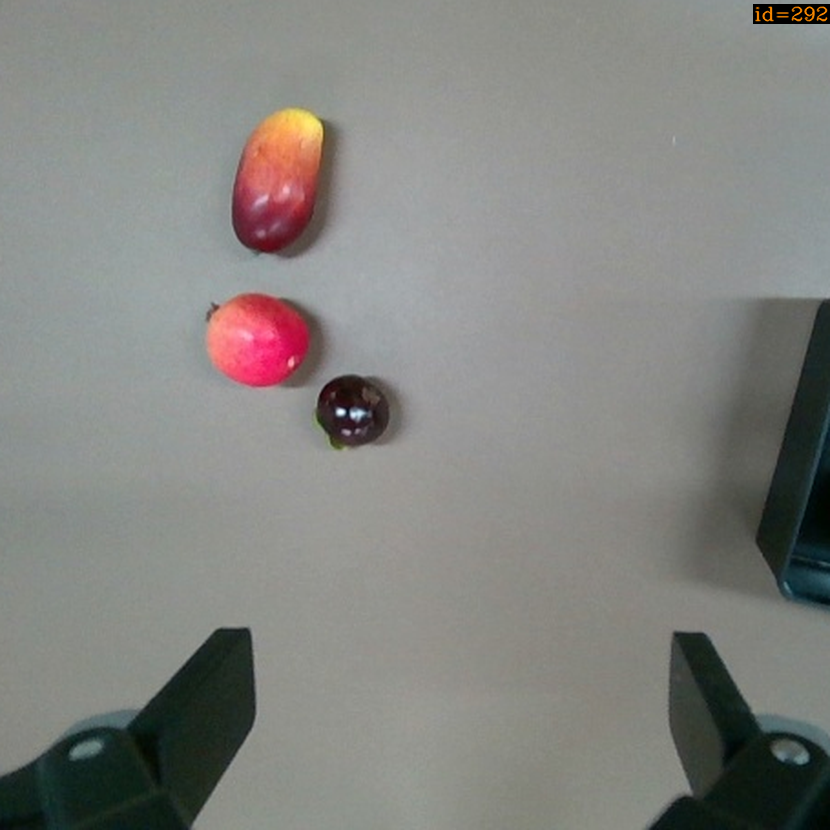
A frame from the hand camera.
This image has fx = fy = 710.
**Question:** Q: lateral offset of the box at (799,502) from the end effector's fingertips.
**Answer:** right 22.3 cm

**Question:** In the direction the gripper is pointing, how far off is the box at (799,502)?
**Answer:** about 34.5 cm

